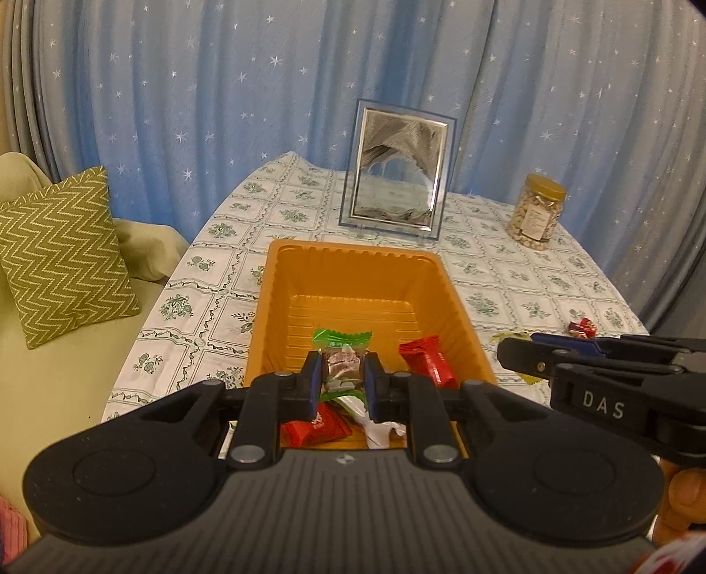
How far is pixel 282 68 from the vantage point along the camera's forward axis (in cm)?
66.4

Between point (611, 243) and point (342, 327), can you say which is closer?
point (342, 327)

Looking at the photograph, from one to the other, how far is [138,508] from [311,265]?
364 mm

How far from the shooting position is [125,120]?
0.740 m

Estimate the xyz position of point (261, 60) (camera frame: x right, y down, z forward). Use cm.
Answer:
(-20.1, -52.9, 65.0)

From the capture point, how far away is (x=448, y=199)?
0.752 meters

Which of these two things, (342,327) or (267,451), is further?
(342,327)

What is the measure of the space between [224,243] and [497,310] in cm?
41.5

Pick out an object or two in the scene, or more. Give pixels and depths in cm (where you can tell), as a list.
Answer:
- green-ended candy (342, 360): 14.4 cm
- zigzag cushion (62, 255): 58.4 cm
- red packet (316, 428)
- orange tray (283, 282)
- white wrapper (380, 431): 26.0 cm
- starred blue curtain (221, 88): 69.4 cm

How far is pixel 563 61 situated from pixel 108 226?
126.2cm

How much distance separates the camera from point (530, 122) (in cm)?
70.9

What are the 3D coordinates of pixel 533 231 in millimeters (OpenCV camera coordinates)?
(388, -98, 594)

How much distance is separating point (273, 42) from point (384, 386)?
81.3cm

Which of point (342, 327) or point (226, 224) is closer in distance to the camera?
point (342, 327)

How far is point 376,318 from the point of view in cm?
40.0

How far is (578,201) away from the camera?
2.845 feet

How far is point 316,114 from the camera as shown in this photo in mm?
740

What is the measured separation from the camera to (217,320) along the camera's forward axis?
0.360 meters
